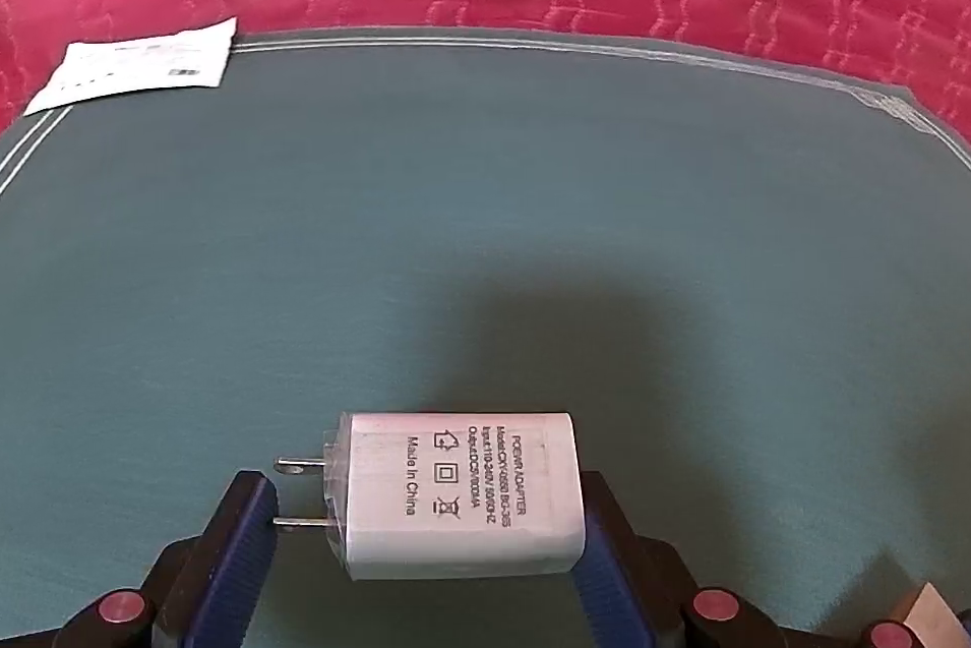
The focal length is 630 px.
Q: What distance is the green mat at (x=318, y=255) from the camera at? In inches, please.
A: 9.8 inches
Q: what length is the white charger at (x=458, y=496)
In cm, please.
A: 4.7 centimetres
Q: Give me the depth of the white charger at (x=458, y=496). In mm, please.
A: 110 millimetres
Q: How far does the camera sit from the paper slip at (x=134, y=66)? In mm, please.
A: 393 millimetres
